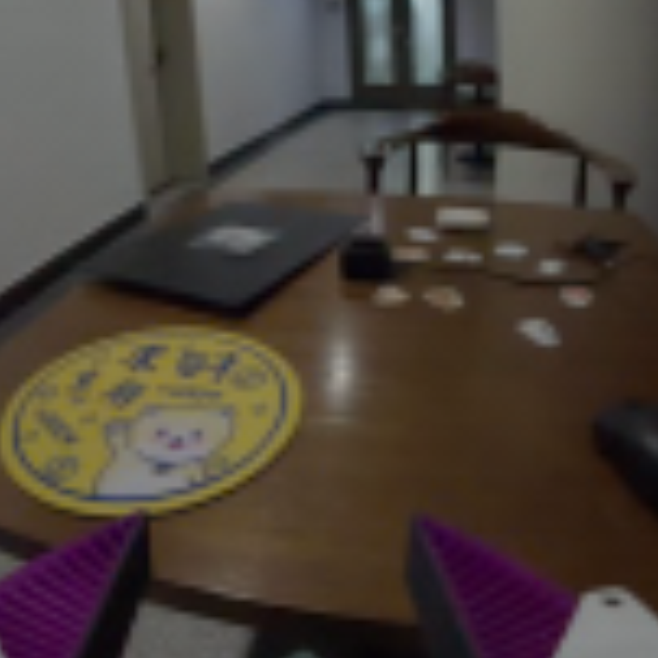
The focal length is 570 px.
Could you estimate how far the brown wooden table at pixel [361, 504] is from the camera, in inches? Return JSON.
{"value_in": 12.3}

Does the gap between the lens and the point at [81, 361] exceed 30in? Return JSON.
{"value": false}

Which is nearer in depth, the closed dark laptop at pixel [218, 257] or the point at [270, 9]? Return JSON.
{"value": "closed dark laptop at pixel [218, 257]"}

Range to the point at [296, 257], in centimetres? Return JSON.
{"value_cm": 61.8}

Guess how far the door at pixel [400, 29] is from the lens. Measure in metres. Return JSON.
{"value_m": 6.336}

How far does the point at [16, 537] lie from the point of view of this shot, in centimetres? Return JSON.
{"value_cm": 28.5}

